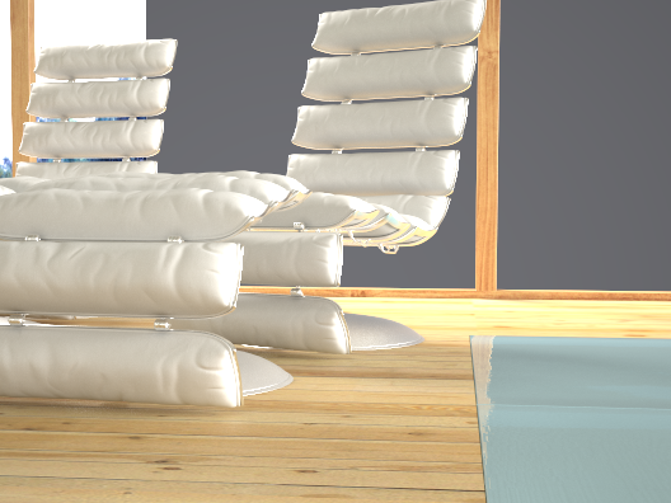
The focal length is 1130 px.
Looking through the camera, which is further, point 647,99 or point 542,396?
point 647,99

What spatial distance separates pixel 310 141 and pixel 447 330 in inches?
27.7

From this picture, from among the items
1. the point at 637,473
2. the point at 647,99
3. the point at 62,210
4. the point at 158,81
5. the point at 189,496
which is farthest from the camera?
the point at 647,99

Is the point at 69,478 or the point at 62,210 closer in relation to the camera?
the point at 69,478

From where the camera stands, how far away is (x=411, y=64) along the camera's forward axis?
3.27 m

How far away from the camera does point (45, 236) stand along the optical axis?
2.10m

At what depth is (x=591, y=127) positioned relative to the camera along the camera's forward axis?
171 inches

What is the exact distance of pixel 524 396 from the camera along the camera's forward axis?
2.16m

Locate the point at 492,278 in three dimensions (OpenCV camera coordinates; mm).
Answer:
(610, 107, 4398)

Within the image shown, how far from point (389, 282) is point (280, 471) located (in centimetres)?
294

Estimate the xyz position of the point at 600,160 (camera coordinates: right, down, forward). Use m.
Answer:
(1.01, -0.35, 4.35)

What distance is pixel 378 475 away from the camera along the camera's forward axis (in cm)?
153

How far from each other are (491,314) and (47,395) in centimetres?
206

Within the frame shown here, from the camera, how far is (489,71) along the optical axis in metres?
4.36

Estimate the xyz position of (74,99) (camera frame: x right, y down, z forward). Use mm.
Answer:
(-953, -554, 4096)

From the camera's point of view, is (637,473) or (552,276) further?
(552,276)

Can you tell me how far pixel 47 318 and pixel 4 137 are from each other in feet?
77.3

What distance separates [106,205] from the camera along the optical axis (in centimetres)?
208

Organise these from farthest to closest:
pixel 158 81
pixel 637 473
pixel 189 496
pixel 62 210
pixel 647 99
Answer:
pixel 647 99 > pixel 158 81 > pixel 62 210 > pixel 637 473 > pixel 189 496

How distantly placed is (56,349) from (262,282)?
821 mm

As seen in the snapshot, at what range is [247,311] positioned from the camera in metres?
2.74

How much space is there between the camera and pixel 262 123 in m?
4.49

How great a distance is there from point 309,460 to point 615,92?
3076 millimetres
